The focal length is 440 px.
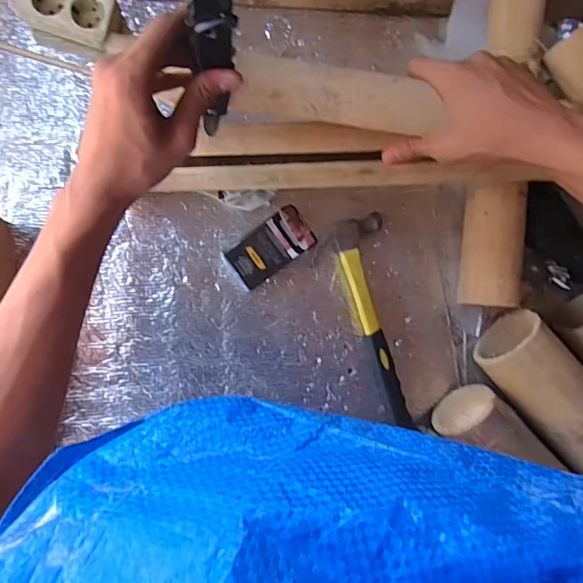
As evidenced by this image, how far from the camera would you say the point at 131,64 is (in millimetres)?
241

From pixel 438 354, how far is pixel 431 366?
1.7cm

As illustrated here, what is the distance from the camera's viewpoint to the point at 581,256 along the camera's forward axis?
538 millimetres

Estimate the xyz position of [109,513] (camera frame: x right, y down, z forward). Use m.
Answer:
(-0.070, 0.083, 0.170)

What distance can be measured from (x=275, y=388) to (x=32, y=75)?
46.3 cm

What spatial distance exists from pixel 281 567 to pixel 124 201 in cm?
22.8

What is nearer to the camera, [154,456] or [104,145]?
[154,456]

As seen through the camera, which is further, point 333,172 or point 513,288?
point 513,288

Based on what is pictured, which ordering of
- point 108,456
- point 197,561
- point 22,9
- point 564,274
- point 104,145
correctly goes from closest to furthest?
point 197,561 → point 108,456 → point 104,145 → point 22,9 → point 564,274

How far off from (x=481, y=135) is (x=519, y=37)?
0.276m

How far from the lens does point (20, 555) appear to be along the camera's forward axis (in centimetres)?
15.9

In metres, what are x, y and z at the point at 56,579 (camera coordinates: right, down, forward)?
(-0.082, 0.098, 0.156)

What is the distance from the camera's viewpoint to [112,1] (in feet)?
1.438

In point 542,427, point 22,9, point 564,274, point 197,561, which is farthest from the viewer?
point 564,274

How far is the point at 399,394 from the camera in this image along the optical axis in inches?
21.04

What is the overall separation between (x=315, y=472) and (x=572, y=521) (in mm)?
103

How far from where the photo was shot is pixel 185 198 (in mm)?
498

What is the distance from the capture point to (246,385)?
0.504 metres

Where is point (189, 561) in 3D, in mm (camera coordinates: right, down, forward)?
(-35, 89, 155)

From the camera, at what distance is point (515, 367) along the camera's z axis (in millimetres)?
498

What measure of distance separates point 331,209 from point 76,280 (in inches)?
13.28

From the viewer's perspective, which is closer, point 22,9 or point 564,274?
point 22,9

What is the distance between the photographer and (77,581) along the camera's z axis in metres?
0.155
